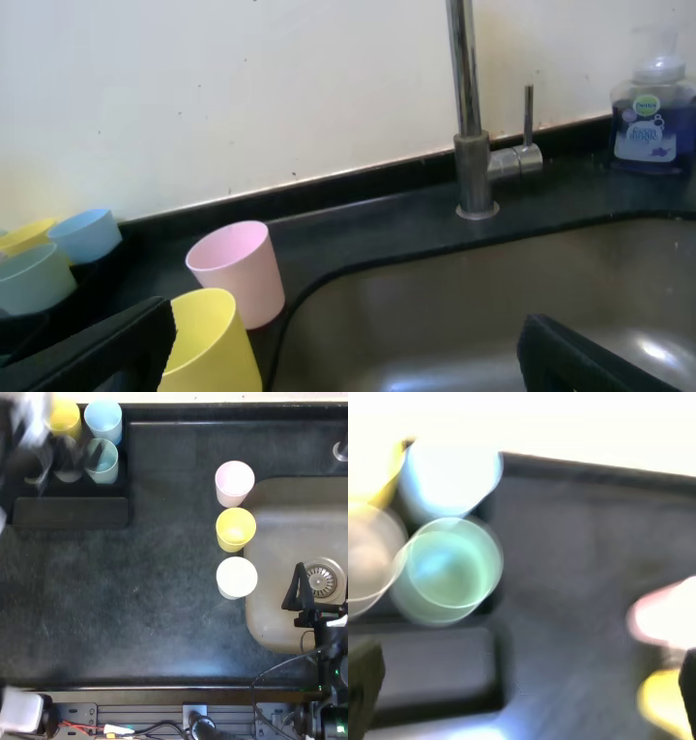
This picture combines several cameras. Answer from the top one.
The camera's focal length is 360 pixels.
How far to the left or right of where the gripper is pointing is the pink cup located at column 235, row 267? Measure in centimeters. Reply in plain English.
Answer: The left-right offset of the pink cup located at column 235, row 267 with respect to the end effector is 10.1 cm left.
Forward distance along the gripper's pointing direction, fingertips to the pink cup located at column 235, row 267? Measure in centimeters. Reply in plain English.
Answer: Depth-wise, along the approach, the pink cup located at column 235, row 267 lies in front of the fingers by 17.6 cm.
